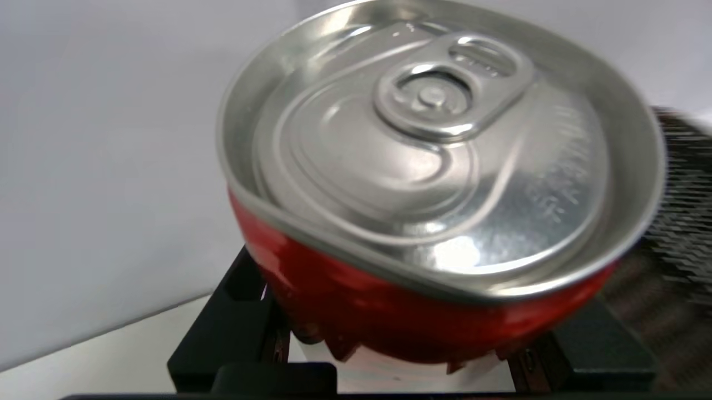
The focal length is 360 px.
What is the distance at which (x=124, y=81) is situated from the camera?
0.618 feet

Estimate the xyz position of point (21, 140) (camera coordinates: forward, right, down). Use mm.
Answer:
(188, -175, -30)

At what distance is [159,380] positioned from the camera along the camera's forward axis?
0.893ft

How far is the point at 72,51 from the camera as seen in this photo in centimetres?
17.2

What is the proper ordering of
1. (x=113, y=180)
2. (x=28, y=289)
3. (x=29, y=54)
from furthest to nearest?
(x=28, y=289)
(x=113, y=180)
(x=29, y=54)

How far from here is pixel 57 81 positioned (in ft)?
0.58

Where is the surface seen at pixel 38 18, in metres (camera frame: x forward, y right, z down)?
(0.159, -0.140, -0.080)

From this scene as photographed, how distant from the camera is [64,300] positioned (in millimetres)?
264

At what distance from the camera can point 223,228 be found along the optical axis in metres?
0.28

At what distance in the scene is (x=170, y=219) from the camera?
25.5cm

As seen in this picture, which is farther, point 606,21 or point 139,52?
point 606,21

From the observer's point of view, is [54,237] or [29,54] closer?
[29,54]

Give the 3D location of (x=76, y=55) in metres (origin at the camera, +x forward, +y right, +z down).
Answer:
(0.173, -0.134, -0.069)

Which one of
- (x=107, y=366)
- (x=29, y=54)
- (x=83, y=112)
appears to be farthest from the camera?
(x=107, y=366)

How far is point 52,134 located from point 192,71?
8.1 cm

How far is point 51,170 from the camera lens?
0.665ft

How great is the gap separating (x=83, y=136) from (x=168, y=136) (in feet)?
0.14

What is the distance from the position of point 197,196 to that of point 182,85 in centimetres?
8.2

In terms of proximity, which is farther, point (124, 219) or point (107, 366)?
point (107, 366)

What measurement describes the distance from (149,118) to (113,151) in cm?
3.1

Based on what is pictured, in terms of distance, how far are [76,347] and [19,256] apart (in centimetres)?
10.1

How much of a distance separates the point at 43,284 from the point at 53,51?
0.17 m

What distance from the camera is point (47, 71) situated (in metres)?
0.17
